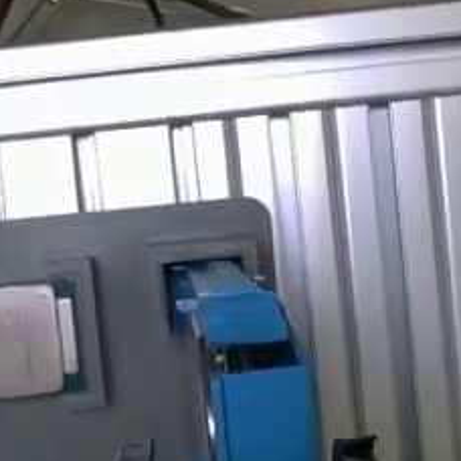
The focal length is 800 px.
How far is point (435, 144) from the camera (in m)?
0.323
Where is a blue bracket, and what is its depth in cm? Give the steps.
Pixel: (263, 385)
Opposite edges: (211, 386), (303, 362)
Size in pixels = √((303 − 211)² + (386 − 362)²) = 95 px
Actual size ≈ 2.0 cm
Distance from the camera = focal length × actual size / size in pixels = 800 × 2.0 / 95 = 16.8 cm
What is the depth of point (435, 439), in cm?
32.2
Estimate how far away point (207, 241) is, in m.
0.308
